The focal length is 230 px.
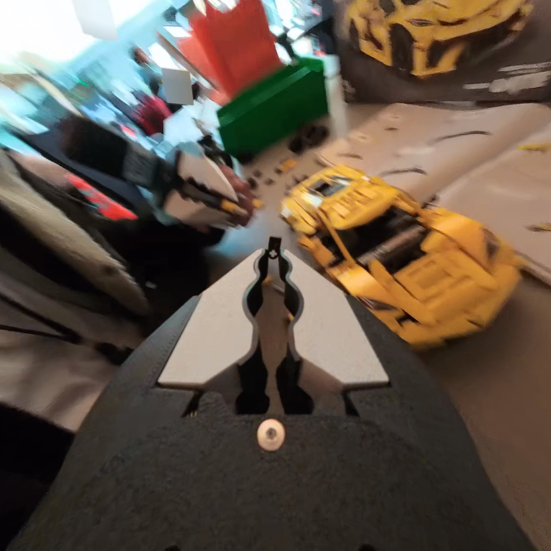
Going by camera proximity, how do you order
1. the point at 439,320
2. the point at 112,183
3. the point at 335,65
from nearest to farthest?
the point at 439,320
the point at 335,65
the point at 112,183

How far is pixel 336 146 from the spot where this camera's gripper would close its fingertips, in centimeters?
39.1

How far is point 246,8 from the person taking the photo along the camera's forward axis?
32.70 inches

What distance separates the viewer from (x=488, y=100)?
345mm

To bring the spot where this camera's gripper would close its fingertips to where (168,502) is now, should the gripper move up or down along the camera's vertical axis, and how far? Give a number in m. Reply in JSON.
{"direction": "down", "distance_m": 0.055}

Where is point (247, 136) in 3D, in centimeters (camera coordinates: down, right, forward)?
(-33.8, -6.9, 56.4)

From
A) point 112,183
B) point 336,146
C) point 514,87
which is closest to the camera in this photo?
point 514,87

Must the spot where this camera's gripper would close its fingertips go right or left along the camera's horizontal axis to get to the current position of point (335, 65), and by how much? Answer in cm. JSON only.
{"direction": "right", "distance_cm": 20.5}

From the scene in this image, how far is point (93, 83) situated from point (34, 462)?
6.142 metres

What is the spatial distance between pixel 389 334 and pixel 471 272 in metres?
0.150

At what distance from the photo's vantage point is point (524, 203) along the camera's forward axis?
0.728ft

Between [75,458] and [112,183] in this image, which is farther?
[112,183]

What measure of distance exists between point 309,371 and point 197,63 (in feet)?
4.584

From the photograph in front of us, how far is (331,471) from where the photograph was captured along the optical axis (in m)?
0.044

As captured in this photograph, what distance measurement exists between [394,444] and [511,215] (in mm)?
279

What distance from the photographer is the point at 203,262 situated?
0.402 m

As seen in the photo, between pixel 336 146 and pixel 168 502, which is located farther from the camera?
pixel 336 146

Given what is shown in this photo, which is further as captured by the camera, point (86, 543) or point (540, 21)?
point (540, 21)

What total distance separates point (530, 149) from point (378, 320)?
316 mm

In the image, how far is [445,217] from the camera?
207 millimetres

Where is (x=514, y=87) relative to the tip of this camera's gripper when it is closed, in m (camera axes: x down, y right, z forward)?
(-0.241, 0.326, 0.162)

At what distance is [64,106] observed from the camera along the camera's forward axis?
4151 mm

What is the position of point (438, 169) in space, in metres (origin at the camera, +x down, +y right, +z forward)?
(-0.129, 0.198, 0.282)

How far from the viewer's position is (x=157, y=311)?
1.132 feet

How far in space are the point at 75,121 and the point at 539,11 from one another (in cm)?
50.9

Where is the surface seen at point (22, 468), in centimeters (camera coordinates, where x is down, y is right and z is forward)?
(14.5, -19.0, 17.4)

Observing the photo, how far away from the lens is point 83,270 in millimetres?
275
